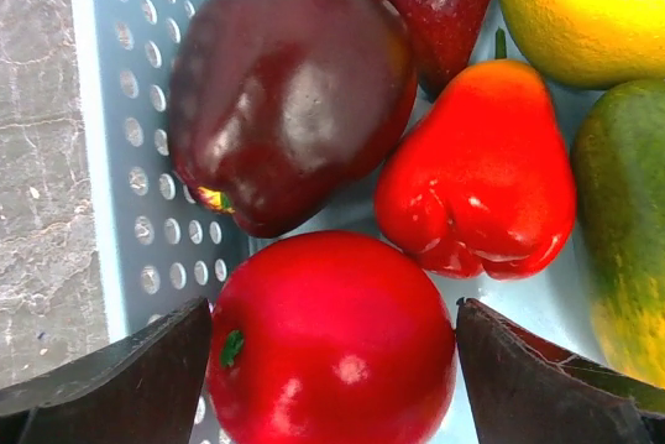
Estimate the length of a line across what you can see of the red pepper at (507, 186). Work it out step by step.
Physical size ~ 5.7 cm
Opposite edges: (424, 117), (567, 236)
Size in the image = sqrt((567 - 424)**2 + (236 - 117)**2) = 186 px
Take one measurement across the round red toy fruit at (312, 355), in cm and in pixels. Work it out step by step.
Physical size ~ 7.2 cm
Opposite edges: (210, 355), (454, 355)
Size in the image = 454 - 210 = 244 px
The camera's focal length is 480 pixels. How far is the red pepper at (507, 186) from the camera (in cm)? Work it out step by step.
Distance from the camera = focal length * physical size / size in the image = 480 * 5.7 / 186 = 14.7 cm
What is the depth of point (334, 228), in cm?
20.3
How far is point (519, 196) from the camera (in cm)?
13.9
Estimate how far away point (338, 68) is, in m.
0.136
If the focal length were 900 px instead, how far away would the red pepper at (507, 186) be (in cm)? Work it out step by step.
Distance from the camera = focal length * physical size / size in the image = 900 * 5.7 / 186 = 27.6 cm
